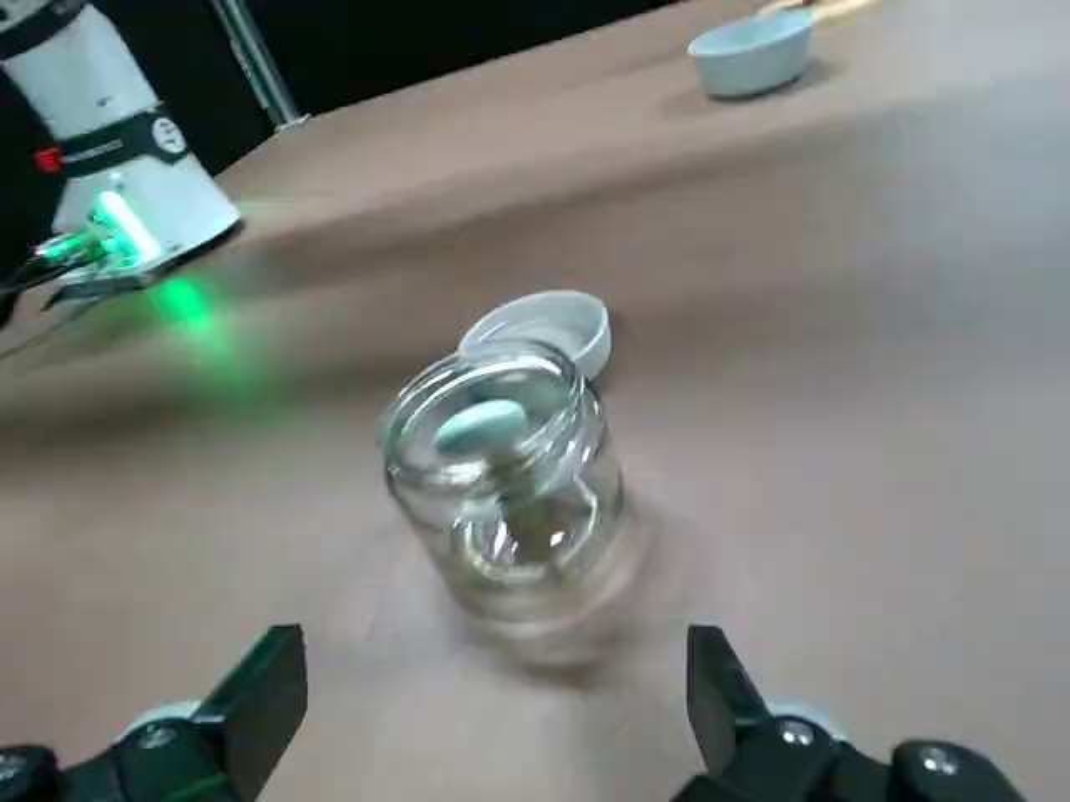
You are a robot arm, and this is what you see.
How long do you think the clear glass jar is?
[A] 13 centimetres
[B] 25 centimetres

A

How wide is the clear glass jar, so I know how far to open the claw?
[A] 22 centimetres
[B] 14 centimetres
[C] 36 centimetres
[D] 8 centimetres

D

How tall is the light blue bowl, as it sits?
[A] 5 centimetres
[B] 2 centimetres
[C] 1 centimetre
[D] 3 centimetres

A

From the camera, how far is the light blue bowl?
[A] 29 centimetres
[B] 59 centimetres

B

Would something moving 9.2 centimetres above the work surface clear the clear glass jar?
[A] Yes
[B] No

A

